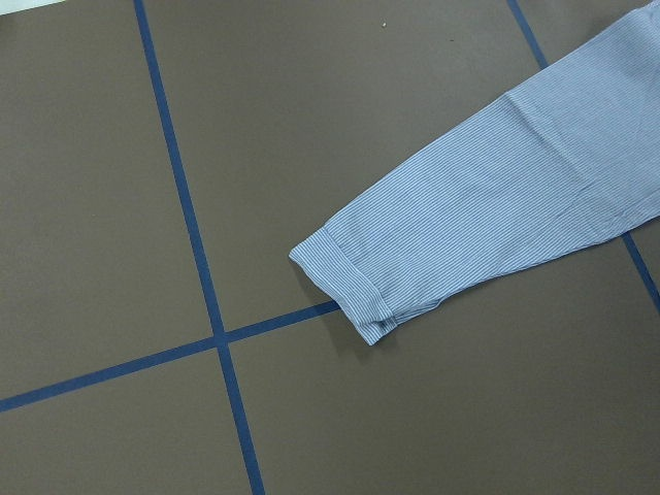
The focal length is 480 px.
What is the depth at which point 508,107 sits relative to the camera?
498 mm

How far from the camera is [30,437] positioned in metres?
0.394

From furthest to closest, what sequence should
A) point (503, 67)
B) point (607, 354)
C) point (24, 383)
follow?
point (503, 67), point (607, 354), point (24, 383)

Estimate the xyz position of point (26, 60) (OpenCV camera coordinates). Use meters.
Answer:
(-0.312, -0.195, 0.490)

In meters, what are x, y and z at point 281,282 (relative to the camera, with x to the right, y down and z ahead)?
(-0.046, 0.029, 0.440)

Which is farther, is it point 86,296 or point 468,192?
point 468,192

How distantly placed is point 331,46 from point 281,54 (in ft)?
0.179

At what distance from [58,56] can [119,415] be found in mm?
365

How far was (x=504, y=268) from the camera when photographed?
0.451 m

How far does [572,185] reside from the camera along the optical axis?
18.87 inches

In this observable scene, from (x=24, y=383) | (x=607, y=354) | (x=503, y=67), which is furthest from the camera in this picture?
(x=503, y=67)

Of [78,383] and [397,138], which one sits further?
[397,138]

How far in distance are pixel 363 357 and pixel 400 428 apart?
6.7 cm

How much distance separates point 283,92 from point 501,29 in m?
0.253

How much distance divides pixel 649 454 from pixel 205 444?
381 millimetres

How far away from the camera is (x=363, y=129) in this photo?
0.486m

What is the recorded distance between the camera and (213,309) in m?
0.430

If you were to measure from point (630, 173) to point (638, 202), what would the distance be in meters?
0.032

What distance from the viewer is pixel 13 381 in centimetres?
40.6

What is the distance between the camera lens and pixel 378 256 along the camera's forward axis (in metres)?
0.447

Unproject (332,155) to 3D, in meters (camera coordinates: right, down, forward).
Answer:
(0.002, -0.095, 0.477)

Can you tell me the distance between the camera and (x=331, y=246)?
44.4cm
